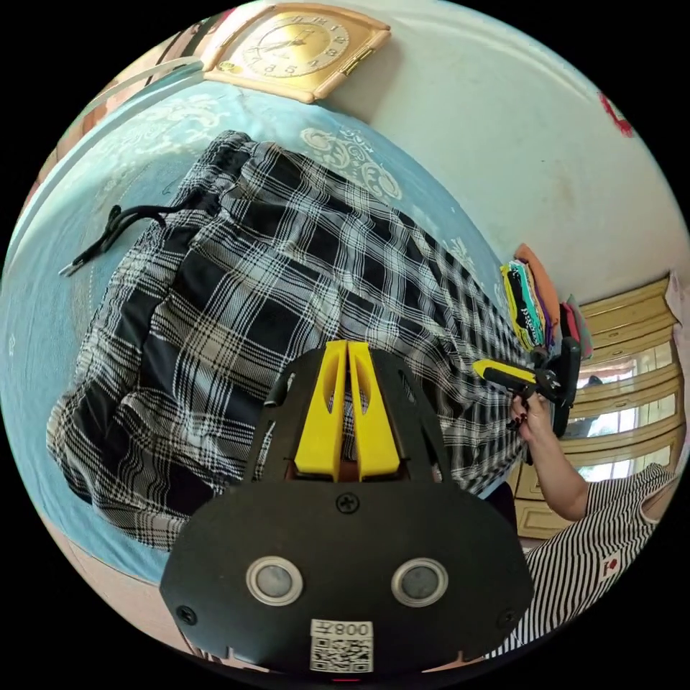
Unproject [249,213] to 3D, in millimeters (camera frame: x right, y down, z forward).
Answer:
(-135, -188, 218)

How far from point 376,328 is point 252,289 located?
181 mm

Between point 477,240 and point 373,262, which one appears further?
point 477,240

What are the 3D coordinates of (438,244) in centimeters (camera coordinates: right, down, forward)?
(28.2, -33.5, 54.3)

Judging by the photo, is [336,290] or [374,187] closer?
[336,290]

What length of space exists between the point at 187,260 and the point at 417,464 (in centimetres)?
25.9

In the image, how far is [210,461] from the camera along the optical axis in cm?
14.9

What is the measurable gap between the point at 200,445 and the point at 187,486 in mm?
45

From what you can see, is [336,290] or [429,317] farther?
[429,317]

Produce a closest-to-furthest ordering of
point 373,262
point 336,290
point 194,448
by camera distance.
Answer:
point 194,448 < point 336,290 < point 373,262

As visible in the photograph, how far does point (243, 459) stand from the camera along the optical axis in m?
0.166

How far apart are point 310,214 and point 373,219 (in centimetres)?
15.7

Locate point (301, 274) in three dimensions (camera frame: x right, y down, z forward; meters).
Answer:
(-0.061, -0.101, 0.249)

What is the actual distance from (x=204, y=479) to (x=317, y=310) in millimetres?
226

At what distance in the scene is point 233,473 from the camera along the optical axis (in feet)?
0.522

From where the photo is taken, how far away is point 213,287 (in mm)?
179

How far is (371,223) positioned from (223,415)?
416mm

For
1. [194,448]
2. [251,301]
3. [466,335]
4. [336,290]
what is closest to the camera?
[194,448]

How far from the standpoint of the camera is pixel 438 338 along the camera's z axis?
16.29 inches

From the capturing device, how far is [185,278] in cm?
15.9

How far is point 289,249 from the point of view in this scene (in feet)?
0.822

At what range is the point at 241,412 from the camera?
0.579 feet

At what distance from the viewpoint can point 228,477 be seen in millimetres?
155
